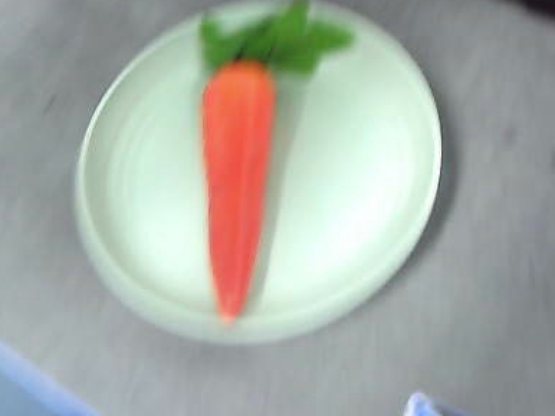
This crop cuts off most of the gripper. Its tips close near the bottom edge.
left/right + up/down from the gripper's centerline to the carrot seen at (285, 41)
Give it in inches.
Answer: 2.3 in to the right / 2.7 in up.
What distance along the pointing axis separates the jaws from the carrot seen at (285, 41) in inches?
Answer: 11.6 in.
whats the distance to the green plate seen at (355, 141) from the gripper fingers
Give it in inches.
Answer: 10.9 in.
